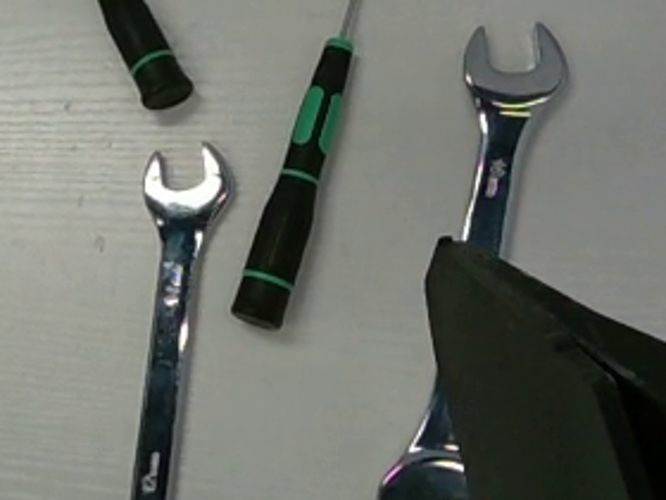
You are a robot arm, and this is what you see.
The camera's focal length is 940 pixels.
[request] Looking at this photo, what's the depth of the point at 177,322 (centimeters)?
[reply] 29.7 cm.
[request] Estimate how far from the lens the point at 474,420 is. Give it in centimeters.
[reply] 13.1 cm.
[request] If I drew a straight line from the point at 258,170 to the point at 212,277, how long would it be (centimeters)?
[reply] 3.8 cm.
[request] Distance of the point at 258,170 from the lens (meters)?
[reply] 0.308 m.
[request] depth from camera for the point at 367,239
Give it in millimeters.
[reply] 303 mm.
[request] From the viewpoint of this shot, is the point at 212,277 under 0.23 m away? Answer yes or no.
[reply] No.
